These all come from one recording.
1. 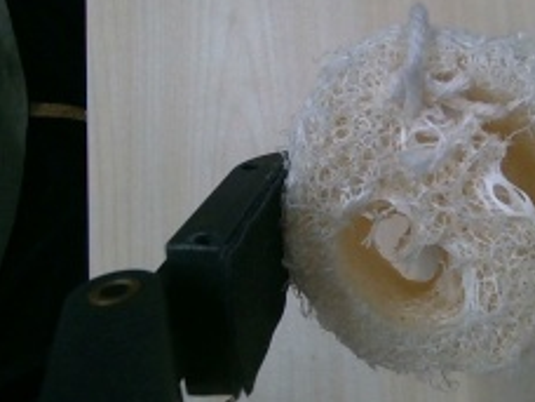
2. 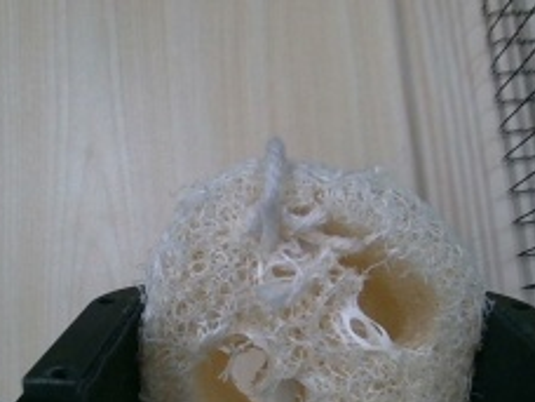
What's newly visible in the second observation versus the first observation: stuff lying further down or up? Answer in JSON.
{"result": "up"}

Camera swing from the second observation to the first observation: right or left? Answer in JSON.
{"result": "left"}

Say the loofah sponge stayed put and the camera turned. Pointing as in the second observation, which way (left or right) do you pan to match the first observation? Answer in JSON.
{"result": "left"}

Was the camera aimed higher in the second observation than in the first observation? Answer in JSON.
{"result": "yes"}

